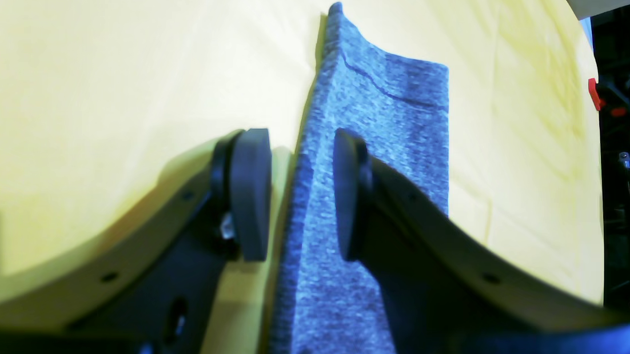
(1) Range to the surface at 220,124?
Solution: 0.116 m
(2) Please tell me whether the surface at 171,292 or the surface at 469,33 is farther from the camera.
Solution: the surface at 469,33
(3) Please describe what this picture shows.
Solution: Two dark gripper fingers reach over a piece of heathered blue-grey fabric with a stitched edge, lying on a pale yellowish surface, with some dark items at the upper right.
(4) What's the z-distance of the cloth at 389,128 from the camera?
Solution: 0.171 m
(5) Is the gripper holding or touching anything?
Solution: The dark gripper fingers are at the edge of a piece of blue-grey fabric, but it isn't clear whether they are gripping it.
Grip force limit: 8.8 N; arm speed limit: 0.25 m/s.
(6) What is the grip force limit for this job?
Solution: The grip force limit is 8.8 N.
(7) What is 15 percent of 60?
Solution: 15 percent of 60 is 9.
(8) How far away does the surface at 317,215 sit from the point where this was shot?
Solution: 0.134 m
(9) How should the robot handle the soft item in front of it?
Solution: Pinch it gently by an edge and lift it slowly so that it doesn't bunch up or slip.
